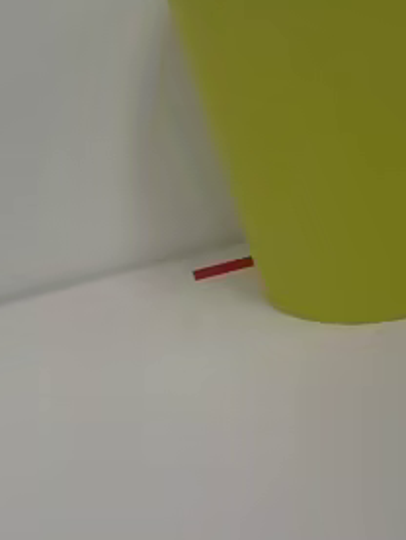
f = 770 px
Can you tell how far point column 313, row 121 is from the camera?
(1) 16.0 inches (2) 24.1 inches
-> (1) 16.0 inches
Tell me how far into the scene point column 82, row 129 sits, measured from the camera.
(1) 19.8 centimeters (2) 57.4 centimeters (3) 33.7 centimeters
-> (2) 57.4 centimeters
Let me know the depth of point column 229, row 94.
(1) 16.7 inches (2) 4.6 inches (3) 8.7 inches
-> (1) 16.7 inches
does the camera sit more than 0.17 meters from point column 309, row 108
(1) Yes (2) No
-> (1) Yes
